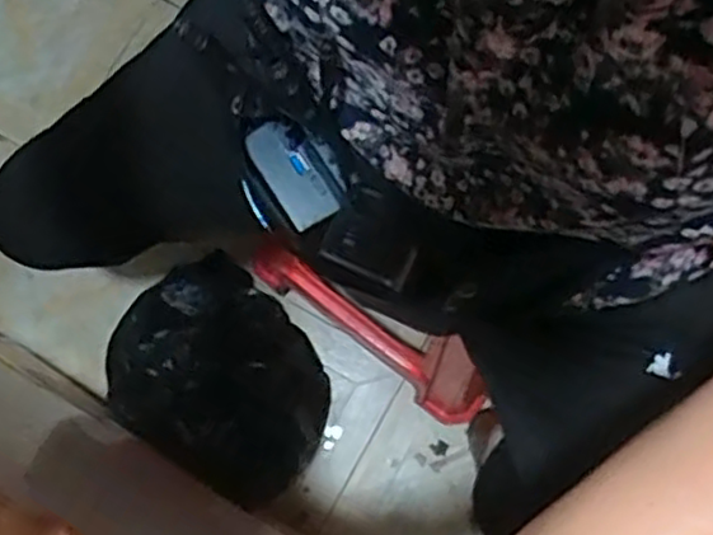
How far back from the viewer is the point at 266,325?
3.526 ft

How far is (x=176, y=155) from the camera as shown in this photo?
2.255 feet

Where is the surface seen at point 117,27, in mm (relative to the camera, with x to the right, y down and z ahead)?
(-388, -390, 1304)

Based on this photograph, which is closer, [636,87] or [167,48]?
[636,87]

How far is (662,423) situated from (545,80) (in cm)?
14.7

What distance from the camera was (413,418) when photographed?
3.686 ft

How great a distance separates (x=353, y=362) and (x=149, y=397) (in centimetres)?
28.6

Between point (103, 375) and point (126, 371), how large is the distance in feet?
0.17

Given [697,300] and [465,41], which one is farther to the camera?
[697,300]

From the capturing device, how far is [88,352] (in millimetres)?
1145

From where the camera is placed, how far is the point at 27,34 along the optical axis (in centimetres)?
129.1

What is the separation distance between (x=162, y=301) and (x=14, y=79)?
445mm

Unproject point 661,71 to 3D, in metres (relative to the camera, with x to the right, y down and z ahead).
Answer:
(0.100, -0.064, 0.266)

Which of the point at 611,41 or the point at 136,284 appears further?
the point at 136,284

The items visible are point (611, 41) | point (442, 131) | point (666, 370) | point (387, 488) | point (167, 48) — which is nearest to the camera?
point (611, 41)

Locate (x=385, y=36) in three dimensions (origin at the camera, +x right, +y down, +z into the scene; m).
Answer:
(0.011, -0.091, 0.317)

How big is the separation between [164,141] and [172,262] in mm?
479

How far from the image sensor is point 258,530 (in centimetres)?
105.0

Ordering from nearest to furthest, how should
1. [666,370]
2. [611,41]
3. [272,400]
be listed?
[611,41]
[666,370]
[272,400]

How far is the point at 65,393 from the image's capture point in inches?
41.92

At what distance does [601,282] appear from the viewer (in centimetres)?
49.2

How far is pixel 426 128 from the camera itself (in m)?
0.36

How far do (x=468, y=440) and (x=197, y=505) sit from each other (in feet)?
1.23
